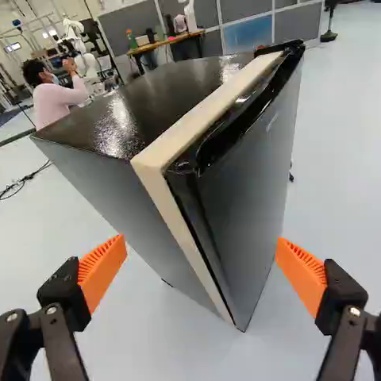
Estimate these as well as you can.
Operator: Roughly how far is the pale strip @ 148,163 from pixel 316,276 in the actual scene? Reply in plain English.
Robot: As the crow flies, the pale strip @ 148,163 to pixel 316,276 is 182 mm.
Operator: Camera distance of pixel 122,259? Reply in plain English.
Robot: The estimated depth of pixel 122,259 from the camera is 178 mm.
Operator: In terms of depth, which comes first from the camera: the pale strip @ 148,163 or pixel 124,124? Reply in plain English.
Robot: Looking at the pale strip @ 148,163 and pixel 124,124, the camera sits closer to the pale strip @ 148,163.
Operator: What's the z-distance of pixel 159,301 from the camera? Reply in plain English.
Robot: The estimated depth of pixel 159,301 from the camera is 849 mm.
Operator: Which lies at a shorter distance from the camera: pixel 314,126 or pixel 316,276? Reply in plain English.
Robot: Out of pixel 314,126 and pixel 316,276, closest to the camera is pixel 316,276.
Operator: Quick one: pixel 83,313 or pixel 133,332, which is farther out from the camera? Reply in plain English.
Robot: Of pixel 133,332 and pixel 83,313, the one farther from the camera is pixel 133,332.
